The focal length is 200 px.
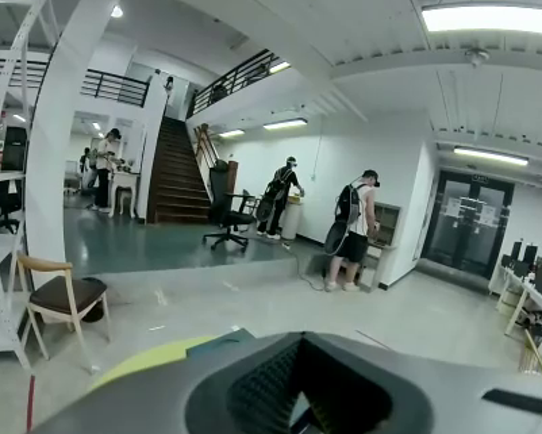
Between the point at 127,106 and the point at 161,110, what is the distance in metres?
2.43

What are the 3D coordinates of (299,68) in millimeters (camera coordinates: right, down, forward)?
(269, -1648, 1981)

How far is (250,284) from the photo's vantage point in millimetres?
2246

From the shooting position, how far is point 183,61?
508.8cm

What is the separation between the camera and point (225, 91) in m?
4.47

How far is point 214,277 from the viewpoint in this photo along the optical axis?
1952 millimetres

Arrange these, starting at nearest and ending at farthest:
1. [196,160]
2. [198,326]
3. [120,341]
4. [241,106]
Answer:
1. [120,341]
2. [198,326]
3. [241,106]
4. [196,160]

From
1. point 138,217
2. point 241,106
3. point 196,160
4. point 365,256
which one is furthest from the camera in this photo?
point 196,160

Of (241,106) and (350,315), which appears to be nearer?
(350,315)

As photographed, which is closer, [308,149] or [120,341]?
[120,341]

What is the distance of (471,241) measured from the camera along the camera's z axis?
326.8 cm

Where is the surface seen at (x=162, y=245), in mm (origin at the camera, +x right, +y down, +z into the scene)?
(-1245, 307, 2216)

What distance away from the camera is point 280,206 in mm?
3411

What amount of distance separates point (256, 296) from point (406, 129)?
3098mm

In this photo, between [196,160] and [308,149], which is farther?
[196,160]

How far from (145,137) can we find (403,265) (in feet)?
16.07

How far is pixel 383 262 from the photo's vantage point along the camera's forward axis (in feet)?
8.28

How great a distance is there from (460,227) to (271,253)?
4374 mm

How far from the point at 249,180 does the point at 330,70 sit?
3377 mm

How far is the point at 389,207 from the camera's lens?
8.556 ft

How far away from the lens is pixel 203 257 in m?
2.10

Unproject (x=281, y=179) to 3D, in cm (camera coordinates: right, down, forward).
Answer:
(16.9, -61.7, 328.1)

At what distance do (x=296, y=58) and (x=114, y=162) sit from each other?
3.17 meters
